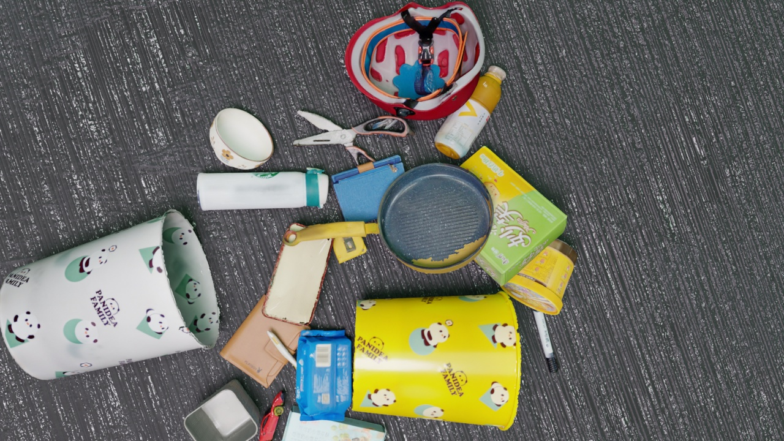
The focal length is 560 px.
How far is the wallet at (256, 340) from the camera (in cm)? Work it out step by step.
Opposite edges: (306, 326), (261, 385)
True size ≈ 13.2 cm
Size in pixels = √((306 − 261)² + (385 − 326)²) = 74 px
Distance from the camera = focal length × true size ÷ size in pixels = 560 × 13.2 ÷ 74 = 99.9 cm
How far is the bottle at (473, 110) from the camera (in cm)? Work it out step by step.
Opposite edges: (501, 68), (444, 154)
True size ≈ 19.6 cm
Size in pixels = √((501 − 444)² + (154 − 68)²) = 103 px
Distance from the camera = focal length × true size ÷ size in pixels = 560 × 19.6 ÷ 103 = 106.6 cm
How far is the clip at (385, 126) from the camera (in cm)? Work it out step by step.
Opposite edges: (371, 125), (393, 125)
True size ≈ 4.1 cm
Size in pixels = 393 − 371 = 22 px
Distance from the camera = focal length × true size ÷ size in pixels = 560 × 4.1 ÷ 22 = 104.4 cm
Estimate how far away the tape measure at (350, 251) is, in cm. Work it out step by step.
Opposite edges: (333, 250), (367, 250)
True size ≈ 6.2 cm
Size in pixels = 367 − 333 = 34 px
Distance from the camera = focal length × true size ÷ size in pixels = 560 × 6.2 ÷ 34 = 102.1 cm
